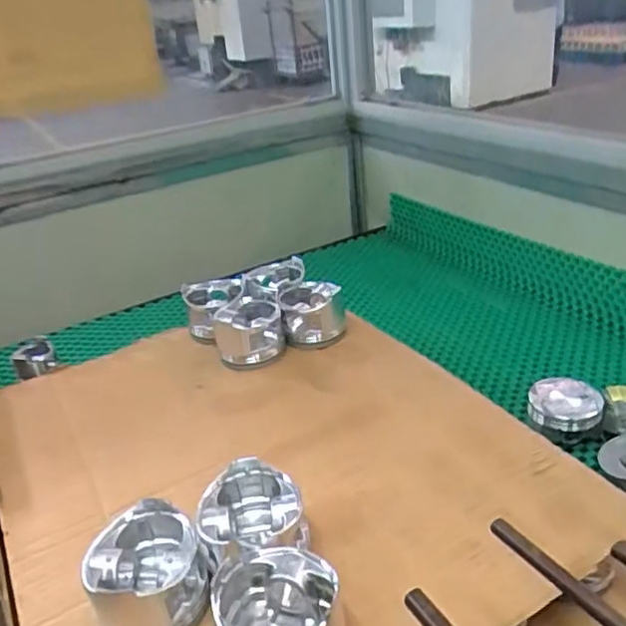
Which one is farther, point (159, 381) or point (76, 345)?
point (76, 345)

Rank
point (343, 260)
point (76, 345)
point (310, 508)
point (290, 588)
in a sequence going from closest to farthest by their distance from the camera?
1. point (290, 588)
2. point (310, 508)
3. point (76, 345)
4. point (343, 260)

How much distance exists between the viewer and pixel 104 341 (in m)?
1.089

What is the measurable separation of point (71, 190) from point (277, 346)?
56.7cm

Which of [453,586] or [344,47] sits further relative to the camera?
[344,47]

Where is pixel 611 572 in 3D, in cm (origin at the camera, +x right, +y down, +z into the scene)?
(23.2, 20.2, 49.0)

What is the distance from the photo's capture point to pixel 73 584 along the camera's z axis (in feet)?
1.693

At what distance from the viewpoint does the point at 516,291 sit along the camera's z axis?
110.7 centimetres

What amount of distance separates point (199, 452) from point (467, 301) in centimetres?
61.4

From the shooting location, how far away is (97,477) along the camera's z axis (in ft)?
2.114

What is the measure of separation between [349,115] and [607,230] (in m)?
0.589

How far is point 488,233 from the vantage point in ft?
3.882

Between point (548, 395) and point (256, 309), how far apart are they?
1.219 feet

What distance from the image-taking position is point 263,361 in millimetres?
771

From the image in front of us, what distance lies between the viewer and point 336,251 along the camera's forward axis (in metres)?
1.313

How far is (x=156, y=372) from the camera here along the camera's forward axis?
0.802 meters

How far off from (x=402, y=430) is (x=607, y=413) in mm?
259

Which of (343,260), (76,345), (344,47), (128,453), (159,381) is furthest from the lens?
(344,47)

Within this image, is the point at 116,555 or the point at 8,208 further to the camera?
the point at 8,208

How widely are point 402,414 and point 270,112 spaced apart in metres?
0.832

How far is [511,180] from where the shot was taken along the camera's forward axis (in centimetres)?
121.1

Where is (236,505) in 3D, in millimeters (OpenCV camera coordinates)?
(-65, 166, 542)

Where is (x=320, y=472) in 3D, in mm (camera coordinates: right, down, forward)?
(7, 152, 600)
